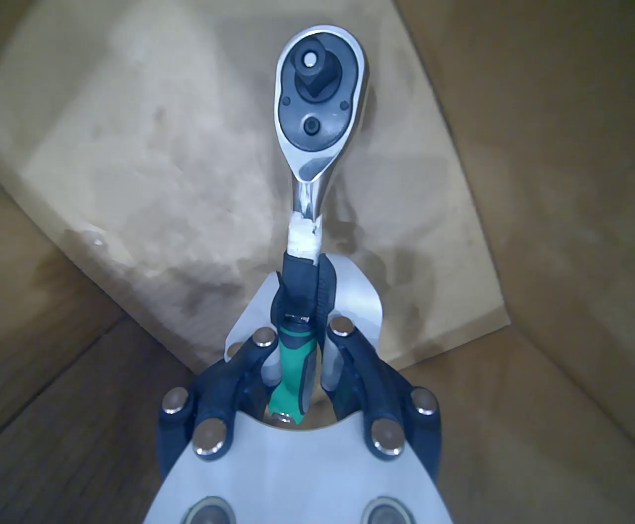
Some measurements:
Find the depth of point (x=355, y=277). [centimetres] Digits only. 10.5
depth from camera for point (x=162, y=341)
[centimetres] Digits only. 17.0
Between point (x=394, y=58) and point (x=445, y=390), what's closest to the camera? point (x=394, y=58)
Now find how far point (x=162, y=341) is from point (x=254, y=141). [centimetres] Digits only. 15.0
distance from point (x=370, y=32) to point (x=311, y=206) (centimetres)? Digits only. 7.9
Give the depth of point (x=311, y=206) relative to the camera. [centimetres] Digits only. 10.0
